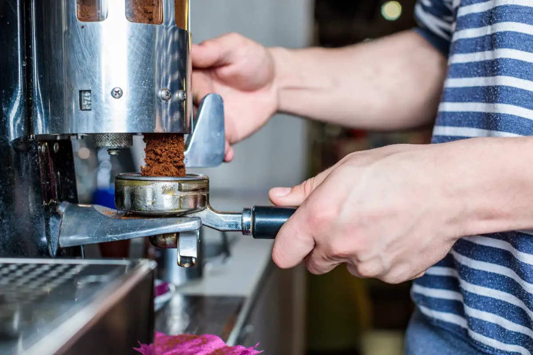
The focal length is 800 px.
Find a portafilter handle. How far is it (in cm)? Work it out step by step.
Location: (264, 221)
Edge pixels: (242, 226), (295, 211)
Span in pixels = √((295 - 242)² + (226 - 211)²) = 55 px
Actual span ≈ 4.2 cm
Distance = focal length × actual span / span in pixels = 800 × 4.2 / 55 = 61.1 cm
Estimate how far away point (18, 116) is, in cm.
58.6
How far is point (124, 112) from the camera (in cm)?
56.9
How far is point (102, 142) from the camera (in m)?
0.589
